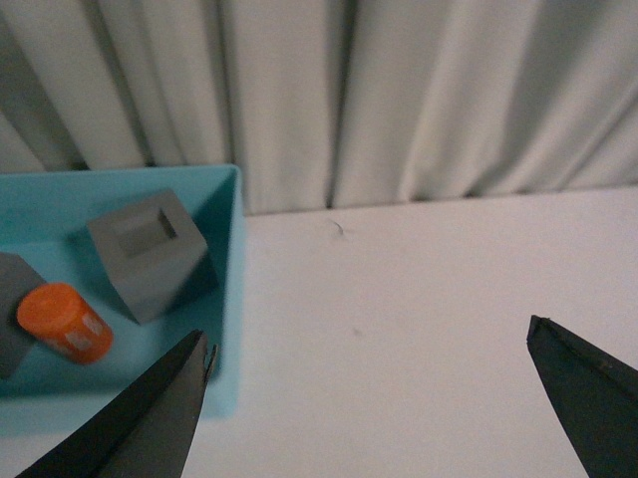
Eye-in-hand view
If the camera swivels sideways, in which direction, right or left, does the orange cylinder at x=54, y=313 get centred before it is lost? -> left
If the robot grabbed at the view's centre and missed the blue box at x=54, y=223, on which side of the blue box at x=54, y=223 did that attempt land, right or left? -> right
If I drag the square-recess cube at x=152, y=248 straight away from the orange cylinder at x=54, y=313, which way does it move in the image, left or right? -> right
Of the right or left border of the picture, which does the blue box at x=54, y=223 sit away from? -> right
